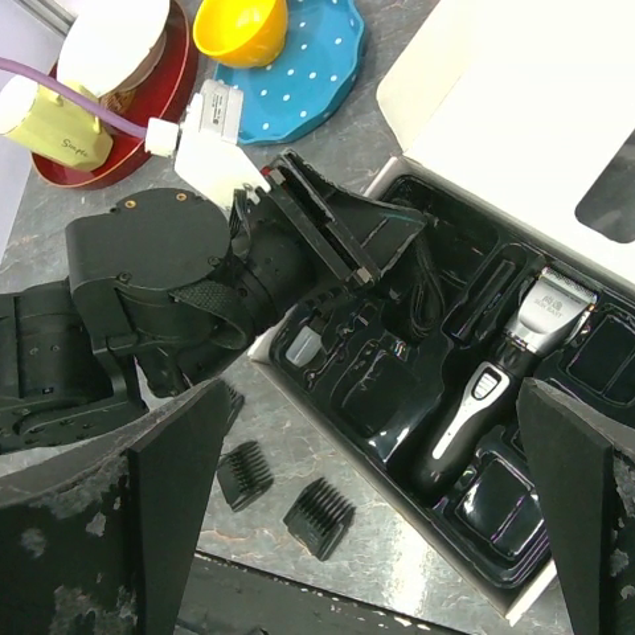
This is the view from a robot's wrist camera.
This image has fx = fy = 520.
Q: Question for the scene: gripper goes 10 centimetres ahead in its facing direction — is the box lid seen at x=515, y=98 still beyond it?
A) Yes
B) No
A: A
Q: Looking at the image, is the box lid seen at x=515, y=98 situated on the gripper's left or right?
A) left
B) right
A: B
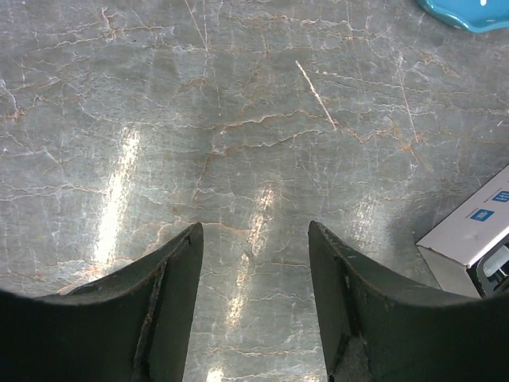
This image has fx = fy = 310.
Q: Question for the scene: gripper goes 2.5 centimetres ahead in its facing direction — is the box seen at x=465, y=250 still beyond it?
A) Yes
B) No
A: A
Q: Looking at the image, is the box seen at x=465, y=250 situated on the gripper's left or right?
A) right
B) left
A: A
